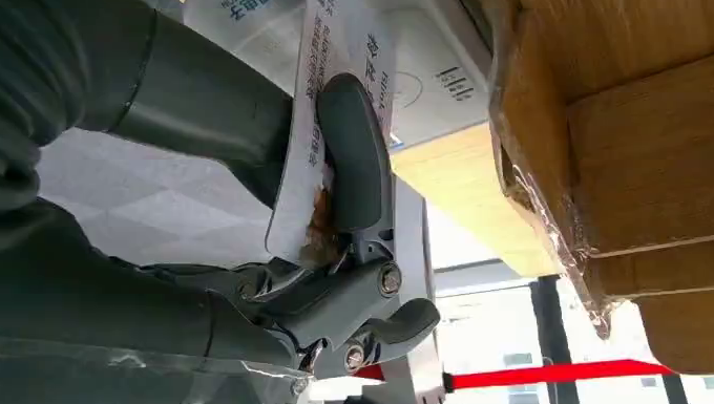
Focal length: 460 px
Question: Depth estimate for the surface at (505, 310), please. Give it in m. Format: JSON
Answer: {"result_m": 3.9}

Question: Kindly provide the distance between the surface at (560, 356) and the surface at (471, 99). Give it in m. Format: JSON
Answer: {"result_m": 3.6}

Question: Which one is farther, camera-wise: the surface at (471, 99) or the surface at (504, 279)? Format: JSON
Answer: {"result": "surface at (504, 279)"}

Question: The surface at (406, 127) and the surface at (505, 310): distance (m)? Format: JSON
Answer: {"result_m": 4.0}

